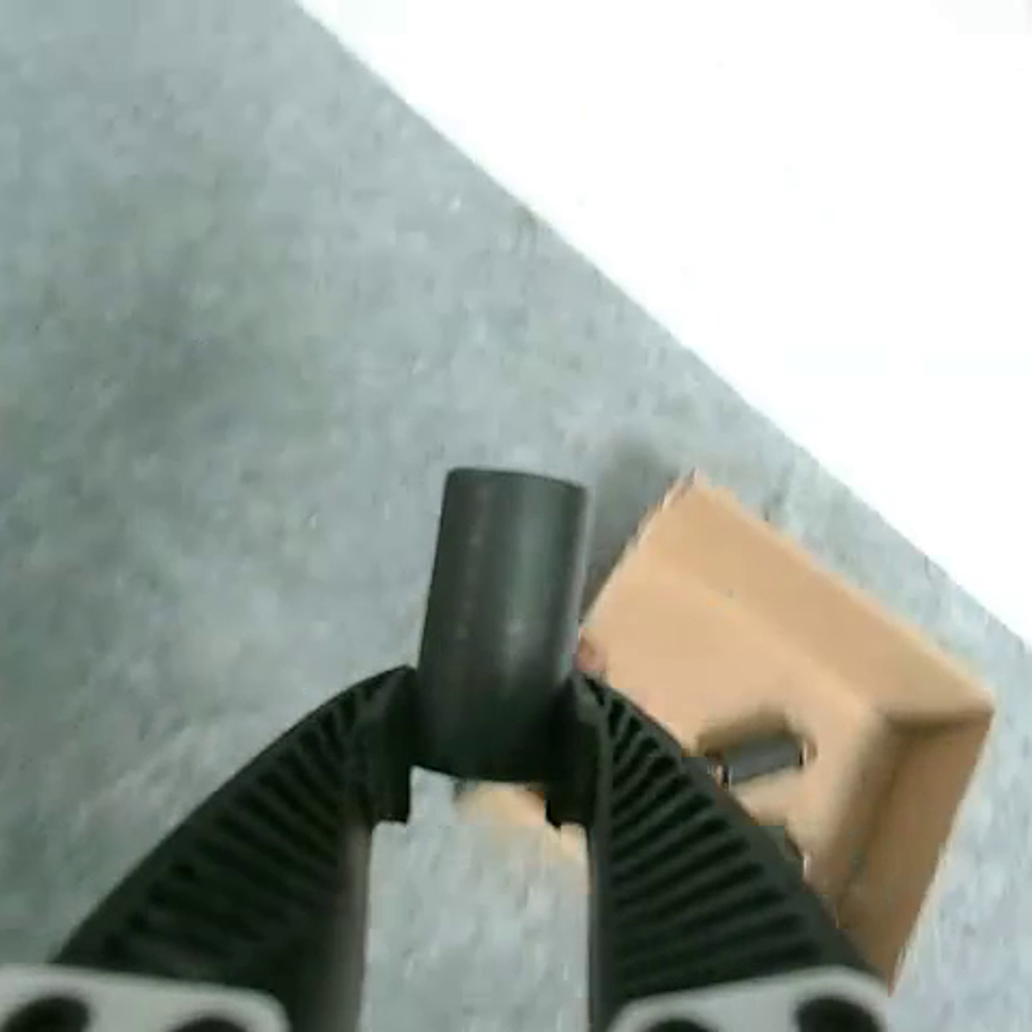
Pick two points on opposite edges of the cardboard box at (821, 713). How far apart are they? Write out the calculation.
Physical span: about 16.9 cm
Edges: (644, 525), (943, 843)
Span in the image = sqrt((943 - 644)^2 + (843 - 525)^2) = 436 px
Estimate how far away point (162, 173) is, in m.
0.43
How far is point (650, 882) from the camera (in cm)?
9.0
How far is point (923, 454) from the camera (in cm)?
44.9
